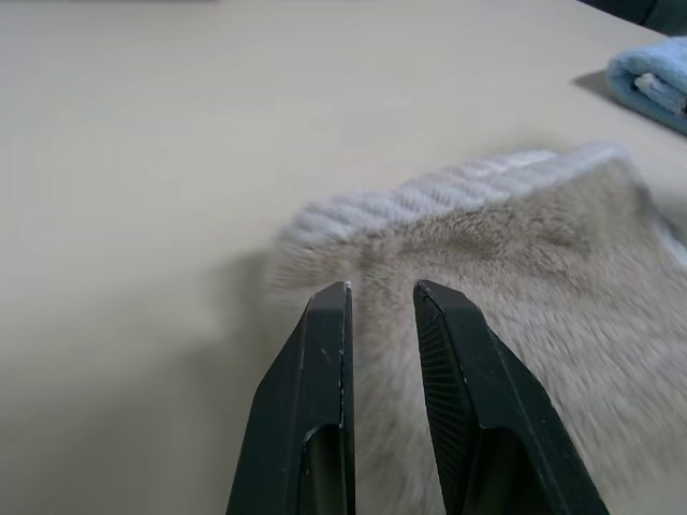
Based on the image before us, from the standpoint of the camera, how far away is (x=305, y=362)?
6.8 cm

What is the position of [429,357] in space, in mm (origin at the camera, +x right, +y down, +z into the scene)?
(17, 19, 83)

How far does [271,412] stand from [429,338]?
0.036 m

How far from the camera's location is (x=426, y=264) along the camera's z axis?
13.4 centimetres

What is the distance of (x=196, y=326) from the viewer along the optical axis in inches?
5.16

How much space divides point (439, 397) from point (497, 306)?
67 millimetres

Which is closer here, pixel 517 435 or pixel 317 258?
pixel 517 435

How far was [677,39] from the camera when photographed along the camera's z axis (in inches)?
15.75

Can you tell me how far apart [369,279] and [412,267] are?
0.049 ft

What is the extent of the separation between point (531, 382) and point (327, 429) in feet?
0.107

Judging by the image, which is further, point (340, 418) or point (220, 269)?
point (220, 269)

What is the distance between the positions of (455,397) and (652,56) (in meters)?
0.415

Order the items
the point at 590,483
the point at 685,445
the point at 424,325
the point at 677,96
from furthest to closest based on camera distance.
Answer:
the point at 677,96 > the point at 685,445 > the point at 424,325 > the point at 590,483

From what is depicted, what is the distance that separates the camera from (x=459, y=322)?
7.5cm

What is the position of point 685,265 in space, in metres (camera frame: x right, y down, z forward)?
(0.140, 0.003, 0.171)

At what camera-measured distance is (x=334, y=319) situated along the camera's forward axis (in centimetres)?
7.7

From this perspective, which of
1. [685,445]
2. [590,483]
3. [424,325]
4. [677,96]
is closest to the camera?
[590,483]

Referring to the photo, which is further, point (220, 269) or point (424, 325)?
point (220, 269)

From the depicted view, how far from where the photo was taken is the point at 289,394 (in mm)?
63

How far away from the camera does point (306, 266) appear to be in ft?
0.431

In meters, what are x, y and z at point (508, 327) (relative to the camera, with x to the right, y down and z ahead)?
(0.050, 0.021, 0.129)

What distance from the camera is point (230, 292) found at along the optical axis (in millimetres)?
138

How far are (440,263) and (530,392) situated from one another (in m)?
0.075
